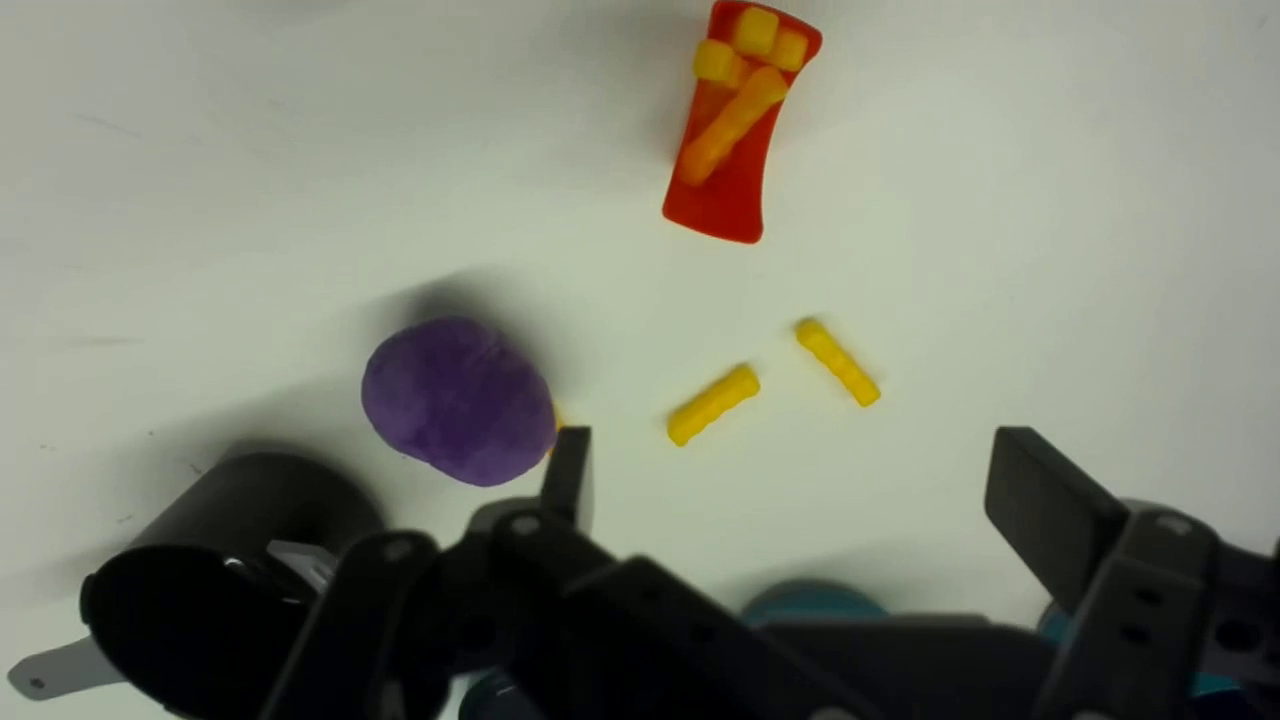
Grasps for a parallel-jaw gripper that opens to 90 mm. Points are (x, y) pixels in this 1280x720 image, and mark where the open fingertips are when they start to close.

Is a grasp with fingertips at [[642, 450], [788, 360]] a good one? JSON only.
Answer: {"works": true}

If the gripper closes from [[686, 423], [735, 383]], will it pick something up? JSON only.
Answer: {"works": false, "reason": "too_narrow"}

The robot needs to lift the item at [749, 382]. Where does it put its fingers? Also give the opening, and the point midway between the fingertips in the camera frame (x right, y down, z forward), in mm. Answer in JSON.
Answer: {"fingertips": [[691, 380], [729, 425]], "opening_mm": 33, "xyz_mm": [34, 20, 371]}

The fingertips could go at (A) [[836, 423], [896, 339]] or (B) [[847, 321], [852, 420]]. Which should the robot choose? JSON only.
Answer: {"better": "A", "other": "slips"}

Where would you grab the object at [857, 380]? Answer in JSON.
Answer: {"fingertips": [[812, 381], [865, 337]]}

